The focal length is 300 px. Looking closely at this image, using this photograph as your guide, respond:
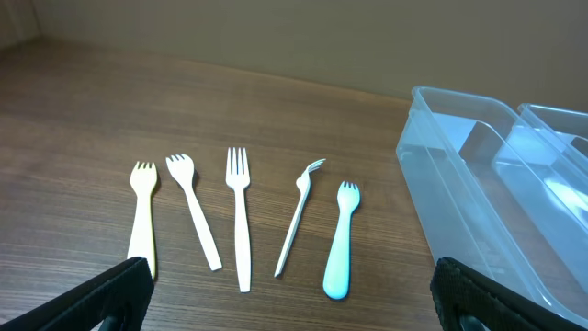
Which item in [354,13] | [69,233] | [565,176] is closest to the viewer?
[69,233]

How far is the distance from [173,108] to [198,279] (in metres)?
0.29

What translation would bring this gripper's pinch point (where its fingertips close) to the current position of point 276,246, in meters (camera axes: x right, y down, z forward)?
(-0.017, 0.043, 0.191)

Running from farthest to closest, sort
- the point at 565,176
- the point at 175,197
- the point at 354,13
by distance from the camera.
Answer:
the point at 354,13 > the point at 565,176 > the point at 175,197

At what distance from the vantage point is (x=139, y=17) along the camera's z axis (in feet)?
1.83

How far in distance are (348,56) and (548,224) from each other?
0.41m

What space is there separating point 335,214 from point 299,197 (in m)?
0.05

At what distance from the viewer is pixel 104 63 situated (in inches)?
20.88

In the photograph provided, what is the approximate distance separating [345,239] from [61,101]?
1.423 feet

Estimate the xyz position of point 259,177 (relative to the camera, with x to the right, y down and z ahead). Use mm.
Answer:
(-42, 14, 359)

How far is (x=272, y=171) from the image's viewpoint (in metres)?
0.37

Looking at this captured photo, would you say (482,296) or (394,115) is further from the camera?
(394,115)

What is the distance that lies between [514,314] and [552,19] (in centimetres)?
65.1

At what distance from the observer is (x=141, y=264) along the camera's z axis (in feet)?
0.30

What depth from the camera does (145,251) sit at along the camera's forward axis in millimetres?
257

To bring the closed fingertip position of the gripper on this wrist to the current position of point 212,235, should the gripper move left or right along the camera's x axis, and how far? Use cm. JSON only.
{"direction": "left", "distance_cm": 7.7}

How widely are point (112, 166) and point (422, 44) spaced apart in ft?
1.76

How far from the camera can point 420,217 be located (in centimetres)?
34.4

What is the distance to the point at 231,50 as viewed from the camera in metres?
0.58

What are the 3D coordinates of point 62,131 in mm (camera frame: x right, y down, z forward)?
(-290, -43, 368)

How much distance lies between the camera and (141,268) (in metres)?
0.09

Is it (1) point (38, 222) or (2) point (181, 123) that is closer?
(1) point (38, 222)

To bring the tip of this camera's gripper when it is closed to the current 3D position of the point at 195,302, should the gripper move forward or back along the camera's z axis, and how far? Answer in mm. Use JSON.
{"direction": "forward", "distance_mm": 138}

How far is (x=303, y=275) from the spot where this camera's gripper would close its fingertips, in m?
0.18

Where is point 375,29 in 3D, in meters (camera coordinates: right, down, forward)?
(0.146, -0.247, 0.536)

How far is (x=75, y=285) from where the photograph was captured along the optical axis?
229 millimetres

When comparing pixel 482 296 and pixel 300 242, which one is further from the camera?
pixel 300 242
